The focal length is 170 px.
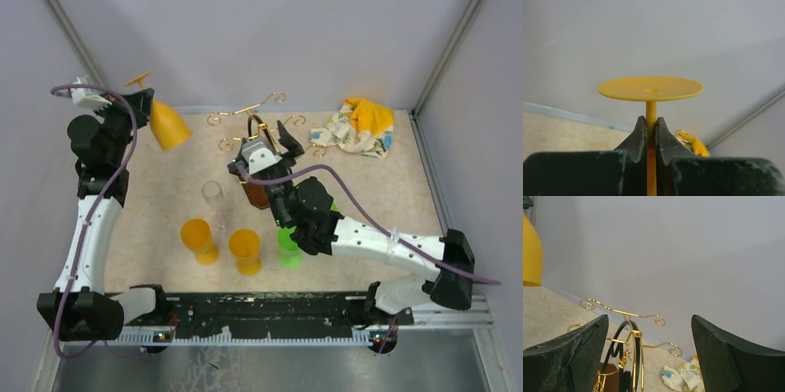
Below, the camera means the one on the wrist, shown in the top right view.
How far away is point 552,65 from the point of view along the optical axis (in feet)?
1.61

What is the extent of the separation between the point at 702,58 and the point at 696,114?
324 millimetres

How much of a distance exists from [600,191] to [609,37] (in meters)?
0.49

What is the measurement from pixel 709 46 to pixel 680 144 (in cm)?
55.0

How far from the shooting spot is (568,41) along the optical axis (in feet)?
1.49

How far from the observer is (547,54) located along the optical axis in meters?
0.46

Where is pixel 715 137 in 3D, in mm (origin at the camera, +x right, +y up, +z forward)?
(375, -240, 1052)

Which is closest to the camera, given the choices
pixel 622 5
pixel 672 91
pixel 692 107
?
pixel 672 91

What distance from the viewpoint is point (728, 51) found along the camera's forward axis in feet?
2.00

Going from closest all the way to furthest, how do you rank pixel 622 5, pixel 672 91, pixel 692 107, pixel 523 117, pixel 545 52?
pixel 672 91
pixel 622 5
pixel 545 52
pixel 523 117
pixel 692 107

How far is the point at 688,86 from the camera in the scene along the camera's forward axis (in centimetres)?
12.7

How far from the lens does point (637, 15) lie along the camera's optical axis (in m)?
0.45

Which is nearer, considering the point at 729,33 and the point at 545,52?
the point at 545,52

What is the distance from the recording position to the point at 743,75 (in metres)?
0.72

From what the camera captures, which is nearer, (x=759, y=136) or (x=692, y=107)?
(x=692, y=107)

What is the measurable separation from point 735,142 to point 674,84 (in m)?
0.97

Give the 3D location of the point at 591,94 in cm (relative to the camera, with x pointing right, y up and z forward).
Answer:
(-21.6, 1.2, 60.0)

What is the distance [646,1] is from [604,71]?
0.788ft

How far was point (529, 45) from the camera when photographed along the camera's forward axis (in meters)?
0.44

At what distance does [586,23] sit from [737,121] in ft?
2.92

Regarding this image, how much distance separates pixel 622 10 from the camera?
43.3 cm

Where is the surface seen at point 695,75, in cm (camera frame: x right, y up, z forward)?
(15.5, 8.5, 65.1)

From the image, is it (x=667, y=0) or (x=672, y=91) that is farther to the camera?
(x=667, y=0)
